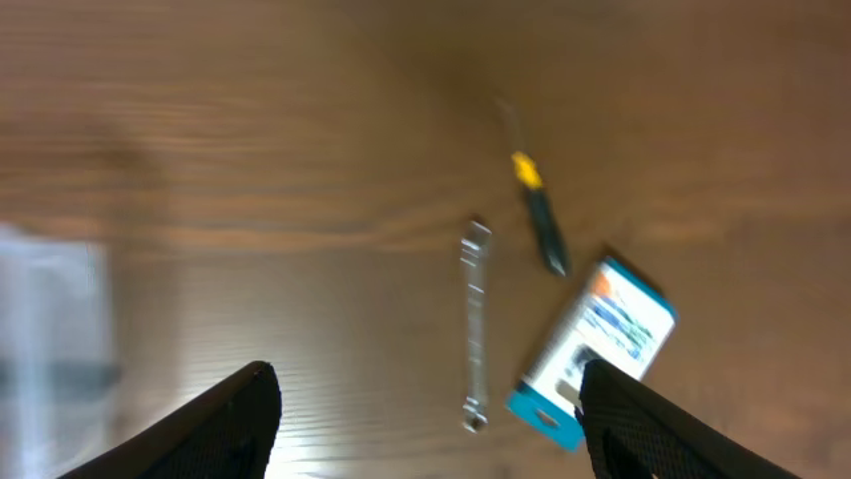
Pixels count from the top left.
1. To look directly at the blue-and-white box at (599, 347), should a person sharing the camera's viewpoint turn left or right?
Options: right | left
right
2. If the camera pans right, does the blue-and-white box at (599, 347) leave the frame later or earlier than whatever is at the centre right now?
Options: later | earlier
later
